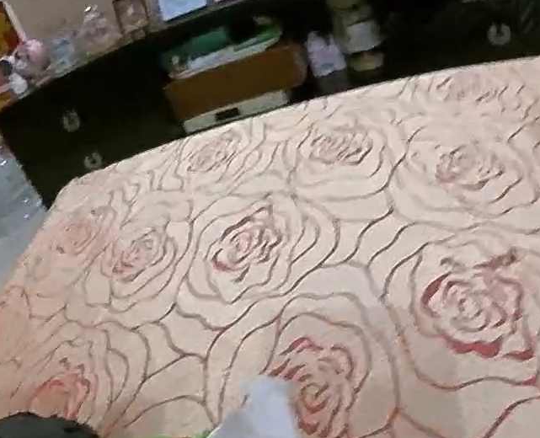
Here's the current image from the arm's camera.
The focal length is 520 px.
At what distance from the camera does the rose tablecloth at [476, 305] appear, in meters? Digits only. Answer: 0.250
